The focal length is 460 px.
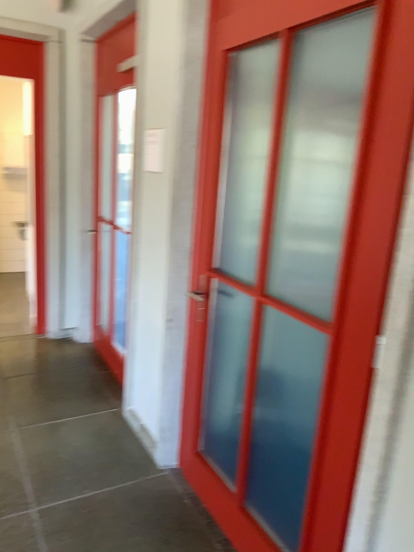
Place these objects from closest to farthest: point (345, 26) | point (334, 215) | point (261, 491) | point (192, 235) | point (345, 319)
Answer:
point (345, 319)
point (334, 215)
point (345, 26)
point (261, 491)
point (192, 235)

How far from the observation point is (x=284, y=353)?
5.35ft

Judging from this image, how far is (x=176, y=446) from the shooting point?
2.33 m

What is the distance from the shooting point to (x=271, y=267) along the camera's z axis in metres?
1.61

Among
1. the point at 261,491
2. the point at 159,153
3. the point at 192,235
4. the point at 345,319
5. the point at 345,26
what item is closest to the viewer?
the point at 345,319

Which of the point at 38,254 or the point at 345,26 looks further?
the point at 38,254

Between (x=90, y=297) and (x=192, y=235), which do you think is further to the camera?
(x=90, y=297)

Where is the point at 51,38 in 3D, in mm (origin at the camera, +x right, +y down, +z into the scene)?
(-1173, -1756, 3477)

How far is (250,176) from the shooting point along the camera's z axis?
6.93 feet

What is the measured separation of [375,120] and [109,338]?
2827mm

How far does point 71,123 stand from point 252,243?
2237 millimetres

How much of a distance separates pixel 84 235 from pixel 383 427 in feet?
10.6

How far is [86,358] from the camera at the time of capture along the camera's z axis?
3604 mm

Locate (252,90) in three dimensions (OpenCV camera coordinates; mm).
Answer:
(209, -811, 2070)

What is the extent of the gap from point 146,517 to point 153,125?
1.88m

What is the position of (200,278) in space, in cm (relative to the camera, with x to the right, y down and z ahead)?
(-3, 4, 207)

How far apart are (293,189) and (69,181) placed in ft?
8.80

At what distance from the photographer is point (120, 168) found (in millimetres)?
3432

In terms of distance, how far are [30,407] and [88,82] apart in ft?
7.91

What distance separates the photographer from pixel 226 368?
2.41 metres

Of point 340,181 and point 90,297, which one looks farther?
point 90,297

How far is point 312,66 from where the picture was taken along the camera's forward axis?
2473mm

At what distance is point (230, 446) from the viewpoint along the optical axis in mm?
2467
